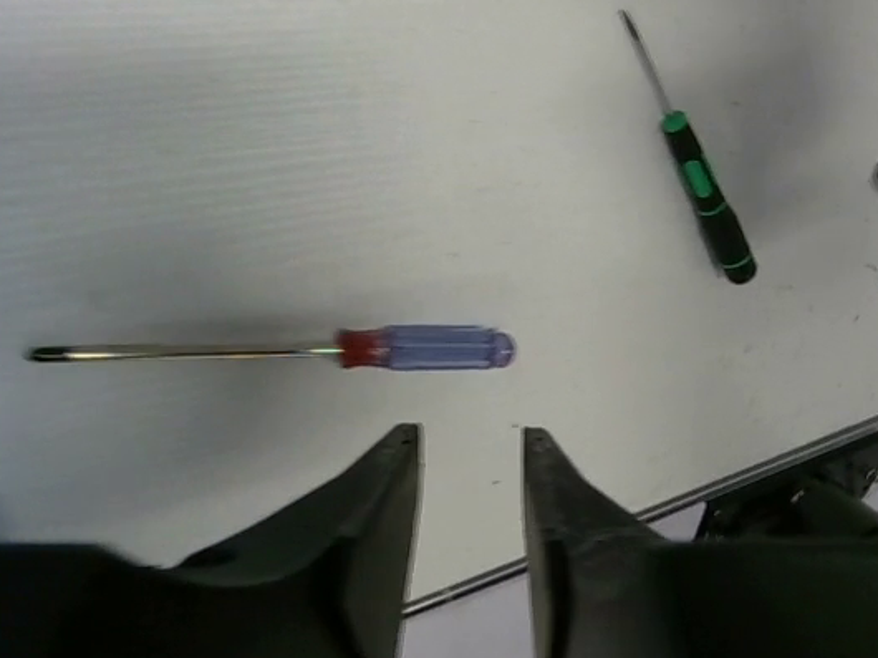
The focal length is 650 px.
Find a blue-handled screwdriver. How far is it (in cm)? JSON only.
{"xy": [403, 348], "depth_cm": 25.6}
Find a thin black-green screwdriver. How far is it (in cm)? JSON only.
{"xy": [721, 227], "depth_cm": 30.5}
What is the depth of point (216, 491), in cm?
26.0
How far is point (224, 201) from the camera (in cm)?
20.7
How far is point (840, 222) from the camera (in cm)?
36.8
